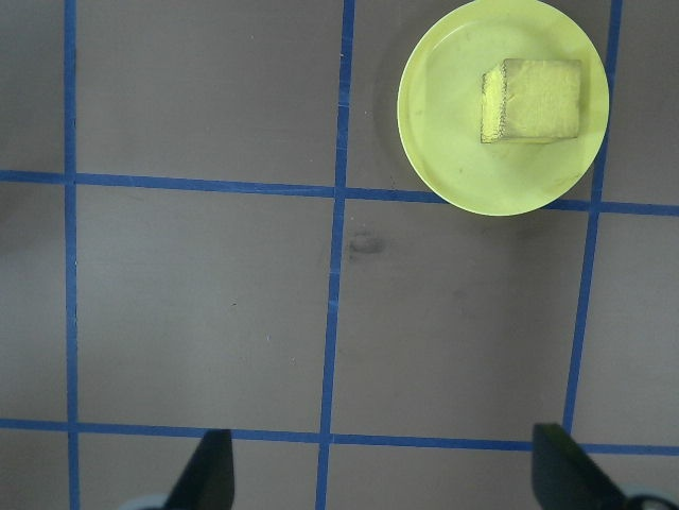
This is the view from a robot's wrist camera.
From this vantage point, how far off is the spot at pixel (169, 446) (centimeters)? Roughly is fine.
Depth: 48 centimeters.
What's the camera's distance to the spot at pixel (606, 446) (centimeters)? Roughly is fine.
Somewhere near 49 centimeters.
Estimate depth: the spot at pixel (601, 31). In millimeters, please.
Estimated at 436 millimeters.
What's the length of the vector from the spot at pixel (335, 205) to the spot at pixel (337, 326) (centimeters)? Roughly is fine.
11 centimeters or so.
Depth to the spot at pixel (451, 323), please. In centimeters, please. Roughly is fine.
Roughly 47 centimeters.
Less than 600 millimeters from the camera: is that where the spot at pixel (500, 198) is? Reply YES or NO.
YES
